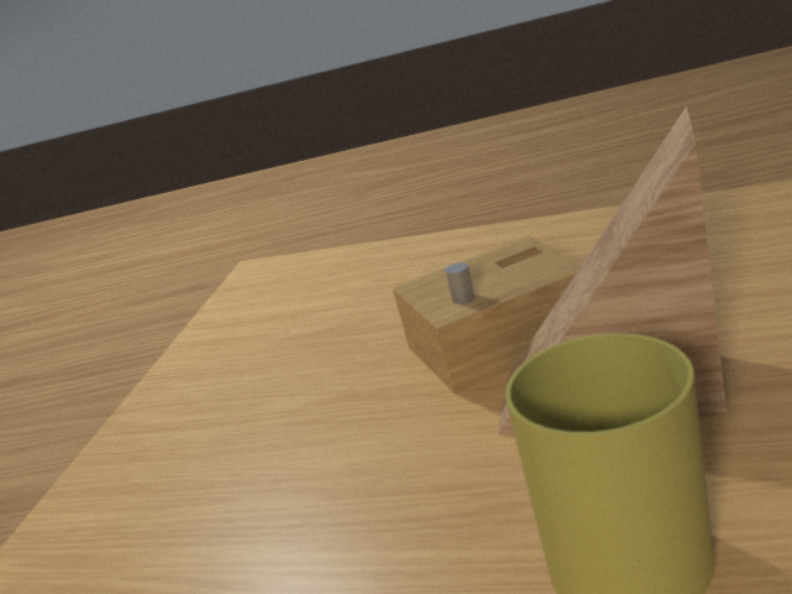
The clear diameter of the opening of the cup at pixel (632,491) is 2.4 inches.
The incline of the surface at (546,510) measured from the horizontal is 89 deg.
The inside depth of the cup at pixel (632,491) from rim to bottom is 3.2 inches.
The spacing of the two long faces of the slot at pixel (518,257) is 0.5 inches.
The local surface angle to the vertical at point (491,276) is 90 deg.
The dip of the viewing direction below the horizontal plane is 24 deg.
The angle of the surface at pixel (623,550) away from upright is 1 deg.
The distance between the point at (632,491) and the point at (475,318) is 7.7 inches.
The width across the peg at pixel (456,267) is 0.5 inches.
